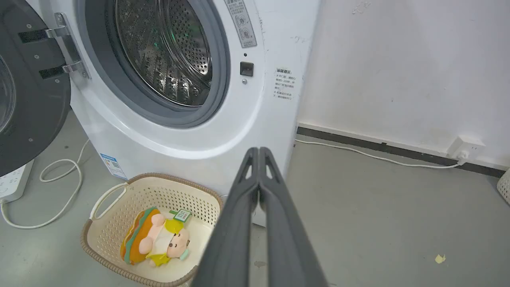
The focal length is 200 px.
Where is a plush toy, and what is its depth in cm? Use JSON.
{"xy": [156, 240], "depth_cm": 48.7}
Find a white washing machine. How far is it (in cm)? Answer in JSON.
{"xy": [185, 68], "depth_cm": 44.8}
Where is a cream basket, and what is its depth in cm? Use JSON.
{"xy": [160, 190], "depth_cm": 58.2}
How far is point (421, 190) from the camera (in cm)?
73.0
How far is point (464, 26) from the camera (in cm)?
55.4
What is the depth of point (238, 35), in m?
0.30
